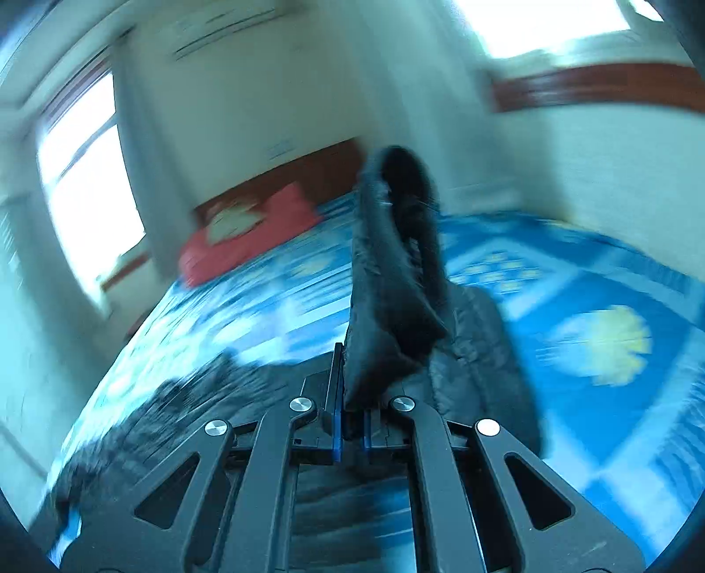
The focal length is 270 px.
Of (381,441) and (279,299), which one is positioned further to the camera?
(279,299)

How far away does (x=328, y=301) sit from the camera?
0.55m

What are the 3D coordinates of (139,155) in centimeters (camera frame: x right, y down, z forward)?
(-139.4, -85.3, 118.7)

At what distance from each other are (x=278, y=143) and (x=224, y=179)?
1.331ft

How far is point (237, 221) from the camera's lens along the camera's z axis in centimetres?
127.5

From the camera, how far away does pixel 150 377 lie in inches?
20.32

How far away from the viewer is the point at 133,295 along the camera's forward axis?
1582 millimetres

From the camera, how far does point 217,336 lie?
58.9 centimetres

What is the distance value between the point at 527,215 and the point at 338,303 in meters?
0.49

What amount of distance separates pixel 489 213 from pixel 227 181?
152.4cm

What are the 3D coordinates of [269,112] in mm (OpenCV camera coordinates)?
(-532, -1111, 1408)

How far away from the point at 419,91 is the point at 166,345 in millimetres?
957

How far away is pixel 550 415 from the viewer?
0.18 metres

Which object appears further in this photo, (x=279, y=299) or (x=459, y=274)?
(x=279, y=299)

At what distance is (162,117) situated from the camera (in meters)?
1.21

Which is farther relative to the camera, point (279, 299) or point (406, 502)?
point (279, 299)

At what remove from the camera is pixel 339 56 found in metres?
1.31
